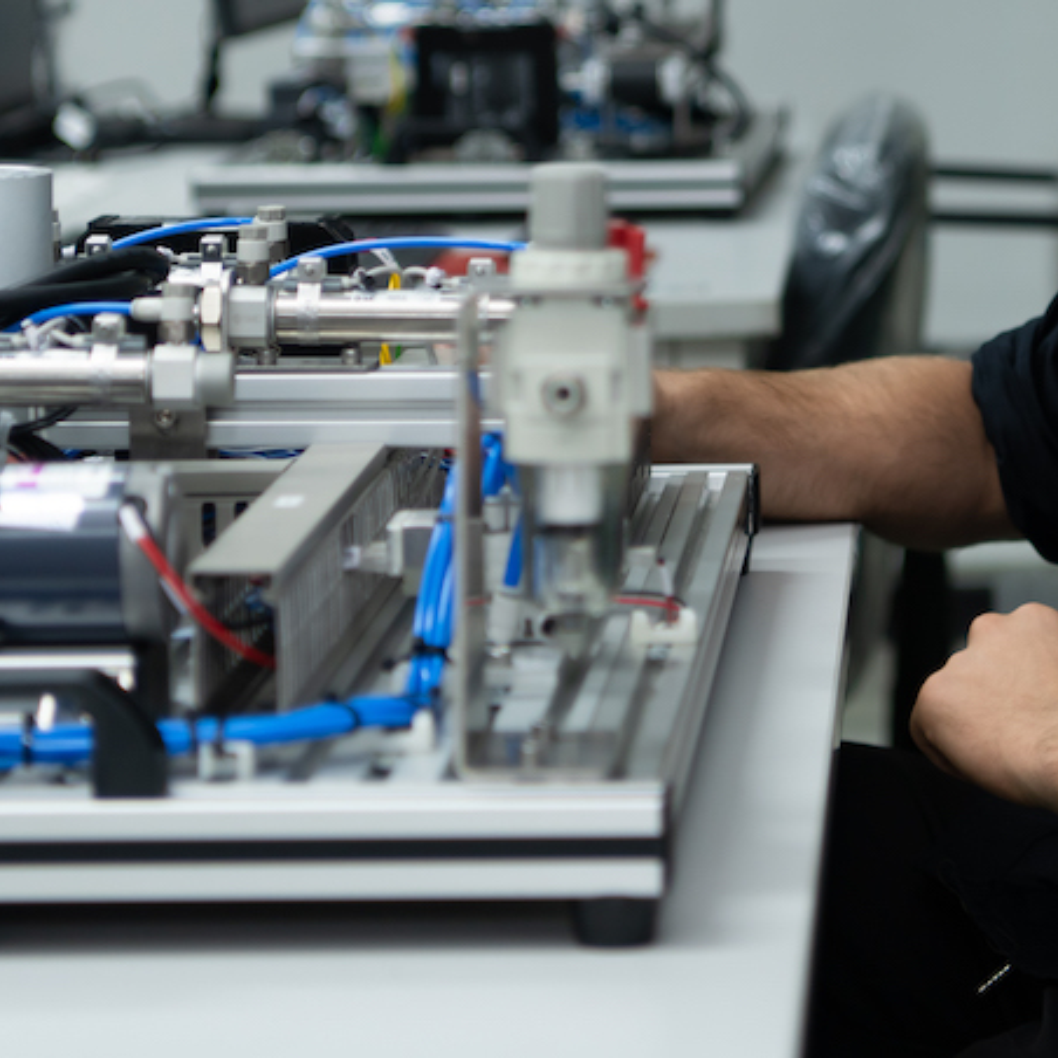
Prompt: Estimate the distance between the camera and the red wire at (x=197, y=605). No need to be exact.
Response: 1023 mm

